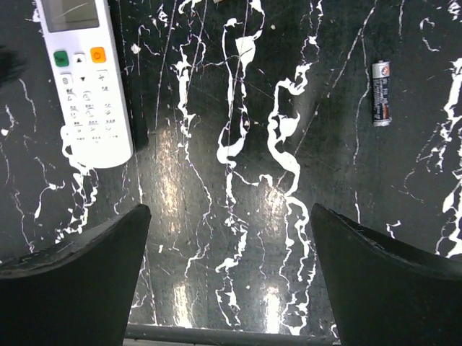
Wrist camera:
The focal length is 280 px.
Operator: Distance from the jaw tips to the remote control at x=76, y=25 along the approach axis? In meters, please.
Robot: 0.112
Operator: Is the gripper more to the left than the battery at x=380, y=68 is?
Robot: Yep
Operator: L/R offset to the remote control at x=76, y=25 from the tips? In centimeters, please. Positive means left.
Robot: 10.1
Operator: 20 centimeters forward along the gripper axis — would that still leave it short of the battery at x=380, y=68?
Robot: Nope
